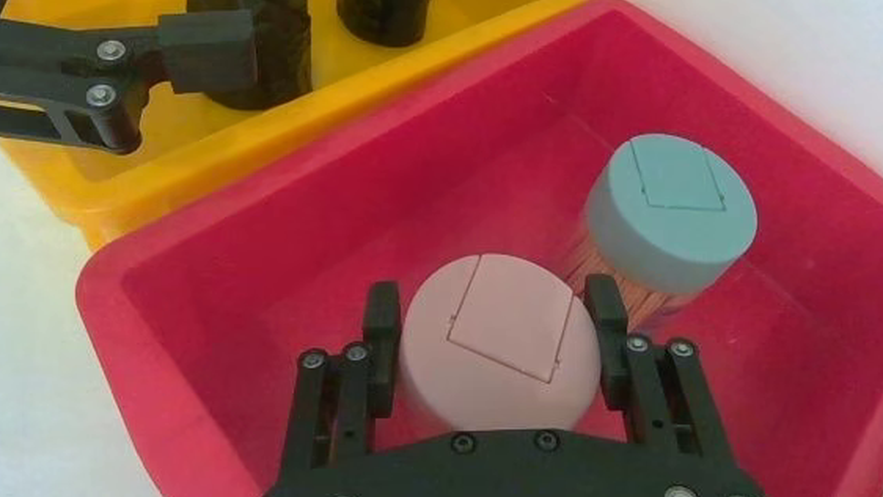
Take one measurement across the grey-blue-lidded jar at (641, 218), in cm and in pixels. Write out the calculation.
Real size: about 4.4 cm
Edge pixels: (593, 188), (724, 271)
Apparent size = sqrt((724 - 593)^2 + (271 - 188)^2) = 155 px
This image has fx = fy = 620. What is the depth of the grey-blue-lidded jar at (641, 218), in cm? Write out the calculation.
Depth = focal length * real size / apparent size = 620 * 4.4 / 155 = 17.6 cm
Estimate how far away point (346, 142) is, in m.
0.191
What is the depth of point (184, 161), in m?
0.177
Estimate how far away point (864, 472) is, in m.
0.154
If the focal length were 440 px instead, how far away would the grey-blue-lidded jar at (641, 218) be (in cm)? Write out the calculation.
Depth = focal length * real size / apparent size = 440 * 4.4 / 155 = 12.5 cm
